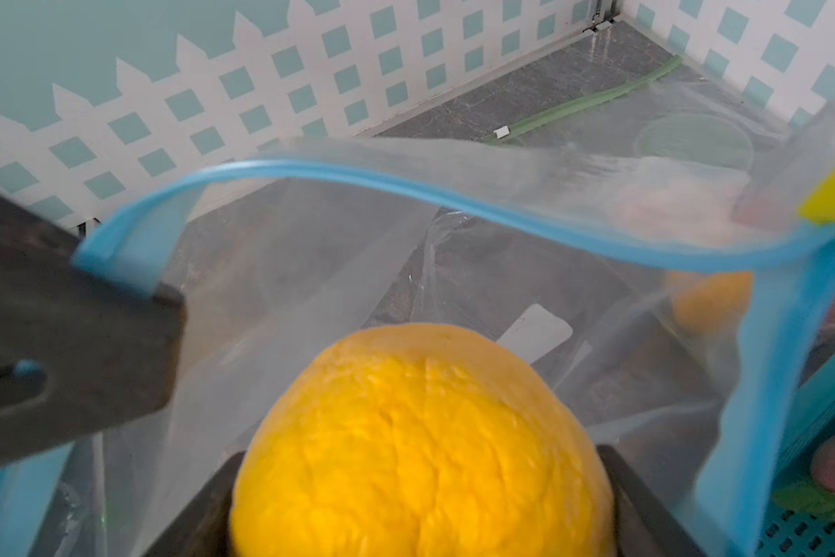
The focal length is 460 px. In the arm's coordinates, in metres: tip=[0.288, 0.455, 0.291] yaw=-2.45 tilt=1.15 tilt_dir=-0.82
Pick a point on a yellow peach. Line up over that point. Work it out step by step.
Yellow peach: at (422, 472)
Spot straight below the gripper: (424, 492)
Error right in the picture ≈ 0.002 m
Error up in the picture ≈ -0.001 m
Picture right, in the arm's axes = (cos(yaw), sin(yaw)) = (cos(-2.45), sin(-2.45)) = (-0.770, -0.638)
Picture up, in the arm's axes = (-sin(yaw), cos(yaw)) = (0.638, -0.770)
Move = error right * picture right + error up * picture up = 0.002 * (-0.770, -0.638) + (-0.001) * (0.638, -0.770) = (-0.002, -0.001) m
Goal = tip + move = (0.288, 0.455) + (-0.002, -0.001) = (0.286, 0.454) m
Length of the move = sqrt((-0.002)^2 + (-0.001)^2) = 0.002 m
Lined up already (within 0.02 m)? 0.002 < 0.02, so yes
